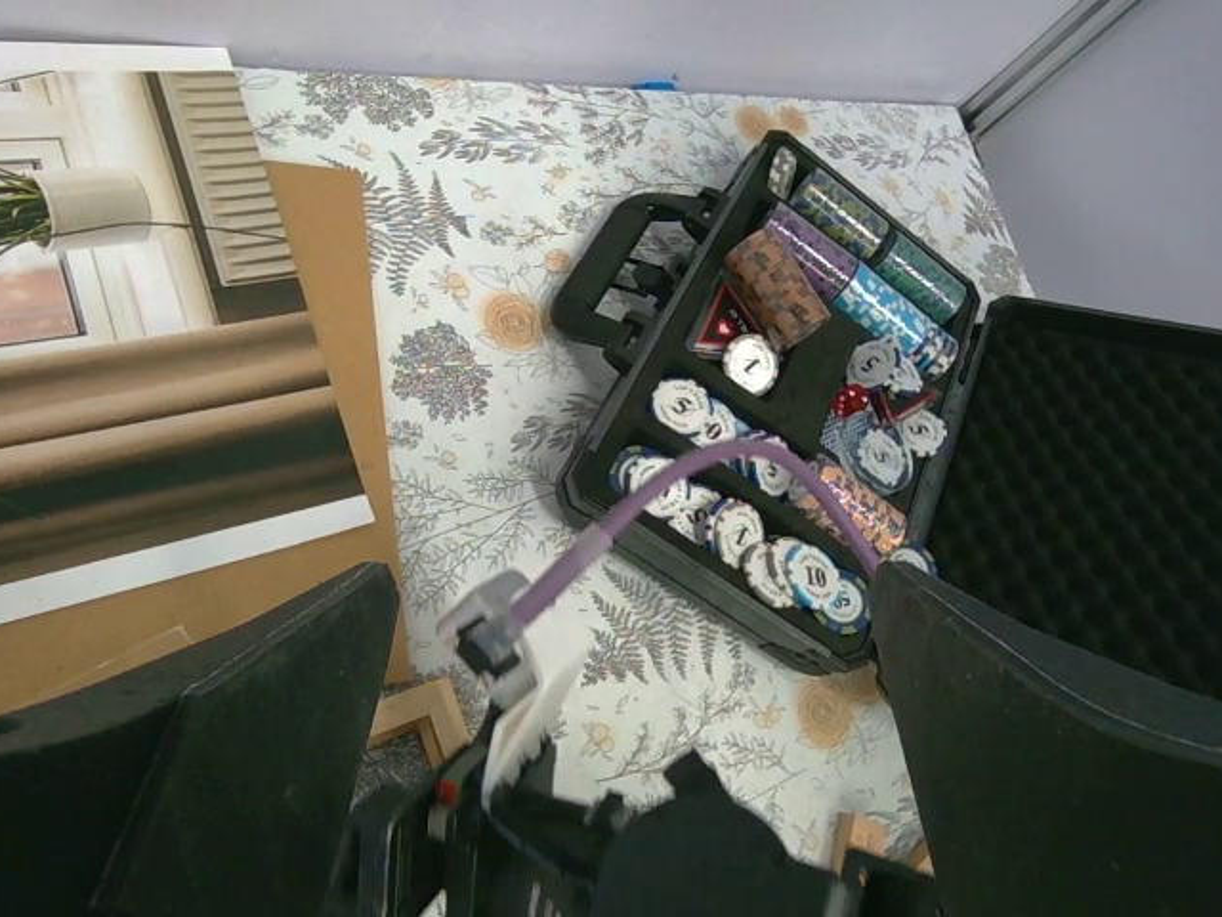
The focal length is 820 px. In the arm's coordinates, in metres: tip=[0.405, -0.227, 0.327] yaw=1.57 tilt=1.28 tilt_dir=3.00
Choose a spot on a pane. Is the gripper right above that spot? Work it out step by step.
Pane: pixel (12, 306)
Where the gripper would land: (379, 707)
Error right in the image ≈ -0.194 m
Error up in the image ≈ 0.176 m
Image right, in the arm's axes = (cos(yaw), sin(yaw)) = (cos(1.57), sin(1.57)) = (0.001, 1.000)
Image up, in the arm's axes = (-sin(yaw), cos(yaw)) = (-1.000, 0.001)
Move = error right × image right + error up × image up = -0.194 × (0.001, 1.000) + 0.176 × (-1.000, 0.001) = (-0.176, -0.194) m
Goal = tip + move = (0.405, -0.227) + (-0.176, -0.194) = (0.229, -0.421) m
Distance to move = √((-0.176)² + (-0.194)²) = 0.262 m
Lined up (within 0.02 m)? 0.262 ≥ 0.02, so no
